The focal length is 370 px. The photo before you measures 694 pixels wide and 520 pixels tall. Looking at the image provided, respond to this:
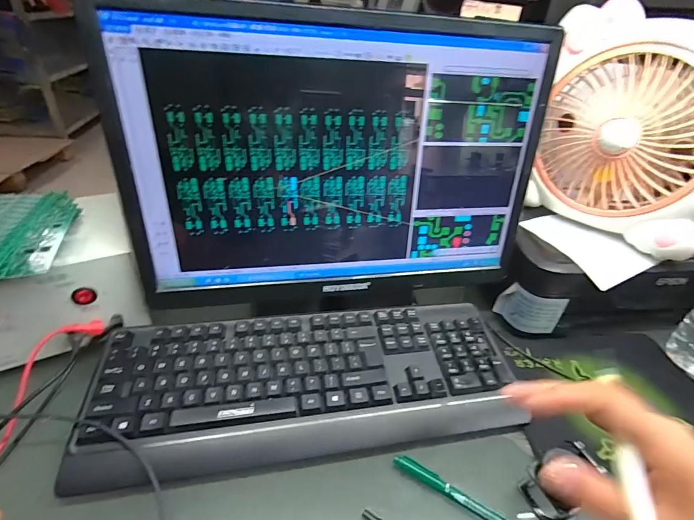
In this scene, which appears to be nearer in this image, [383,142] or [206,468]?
[206,468]

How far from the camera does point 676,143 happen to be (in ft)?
1.346

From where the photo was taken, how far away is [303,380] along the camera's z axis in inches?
15.25

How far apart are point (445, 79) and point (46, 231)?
42.2 centimetres

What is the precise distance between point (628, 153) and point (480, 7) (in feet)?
7.430

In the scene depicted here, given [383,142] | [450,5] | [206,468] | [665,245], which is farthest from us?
[450,5]

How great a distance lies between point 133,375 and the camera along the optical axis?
1.241 feet

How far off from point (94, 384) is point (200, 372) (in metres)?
0.097

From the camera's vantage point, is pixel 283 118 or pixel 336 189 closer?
pixel 283 118

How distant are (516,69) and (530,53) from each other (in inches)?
0.79

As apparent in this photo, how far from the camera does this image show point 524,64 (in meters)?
0.372

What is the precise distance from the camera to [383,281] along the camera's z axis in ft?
1.903

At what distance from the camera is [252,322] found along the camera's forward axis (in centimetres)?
43.5

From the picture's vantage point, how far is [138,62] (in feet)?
1.032

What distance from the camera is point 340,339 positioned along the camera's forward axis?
429mm

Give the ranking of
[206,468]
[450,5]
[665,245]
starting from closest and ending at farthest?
[206,468] < [665,245] < [450,5]

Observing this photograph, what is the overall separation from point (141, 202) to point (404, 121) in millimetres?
273

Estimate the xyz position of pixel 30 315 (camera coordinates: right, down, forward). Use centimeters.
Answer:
(-31.7, 5.6, 38.9)

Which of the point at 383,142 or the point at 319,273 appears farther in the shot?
the point at 319,273

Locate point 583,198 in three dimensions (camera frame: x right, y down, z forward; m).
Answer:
(0.310, -0.080, 0.473)

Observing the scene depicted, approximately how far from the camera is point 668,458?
0.628 ft

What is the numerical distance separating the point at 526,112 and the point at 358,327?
1.007 feet

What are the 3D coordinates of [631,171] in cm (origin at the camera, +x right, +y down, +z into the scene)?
(33.6, -10.4, 42.1)
